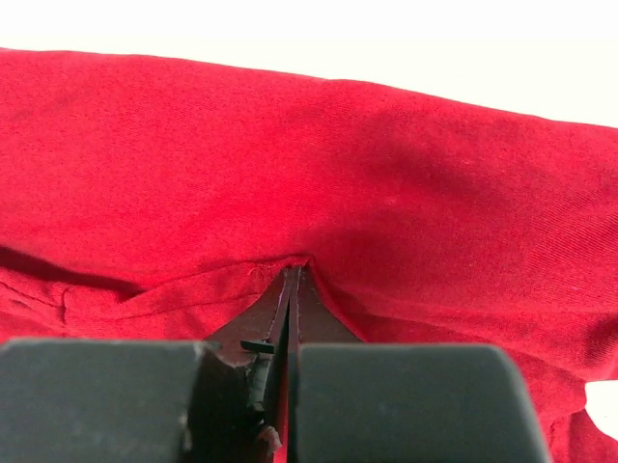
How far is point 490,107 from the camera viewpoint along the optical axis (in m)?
0.13

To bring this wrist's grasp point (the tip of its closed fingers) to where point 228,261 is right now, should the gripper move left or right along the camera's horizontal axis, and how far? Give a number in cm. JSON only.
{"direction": "left", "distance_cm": 2.6}

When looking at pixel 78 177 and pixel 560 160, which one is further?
pixel 78 177

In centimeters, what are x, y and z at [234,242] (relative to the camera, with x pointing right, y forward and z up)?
(-2.9, 14.7, -0.2)

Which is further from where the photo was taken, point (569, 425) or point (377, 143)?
point (569, 425)

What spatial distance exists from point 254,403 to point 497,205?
10.5cm

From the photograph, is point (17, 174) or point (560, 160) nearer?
point (560, 160)

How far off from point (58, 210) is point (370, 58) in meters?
0.14

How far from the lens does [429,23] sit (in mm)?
126

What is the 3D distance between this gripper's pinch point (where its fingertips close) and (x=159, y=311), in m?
0.06

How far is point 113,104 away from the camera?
13.8cm

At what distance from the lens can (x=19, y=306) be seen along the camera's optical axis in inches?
6.43

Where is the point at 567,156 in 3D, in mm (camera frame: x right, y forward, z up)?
(83, 121, 26)

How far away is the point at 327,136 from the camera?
0.424ft

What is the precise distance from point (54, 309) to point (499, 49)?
7.76 inches

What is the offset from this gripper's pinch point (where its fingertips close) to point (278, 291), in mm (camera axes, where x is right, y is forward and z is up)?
(-3, -33, 0)

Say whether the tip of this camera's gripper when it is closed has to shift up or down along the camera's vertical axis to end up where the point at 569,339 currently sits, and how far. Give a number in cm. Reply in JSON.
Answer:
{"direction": "down", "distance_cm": 2.0}

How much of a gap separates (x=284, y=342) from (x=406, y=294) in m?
0.07

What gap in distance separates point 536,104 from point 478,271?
0.06 metres

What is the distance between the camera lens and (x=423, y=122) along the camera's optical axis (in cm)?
12.5

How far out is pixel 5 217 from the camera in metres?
0.16

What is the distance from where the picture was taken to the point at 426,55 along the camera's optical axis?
12.9 cm

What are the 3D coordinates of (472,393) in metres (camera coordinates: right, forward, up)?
(0.013, 0.031, -0.013)

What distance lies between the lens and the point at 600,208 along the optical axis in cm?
11.9

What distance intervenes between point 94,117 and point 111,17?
0.121 feet
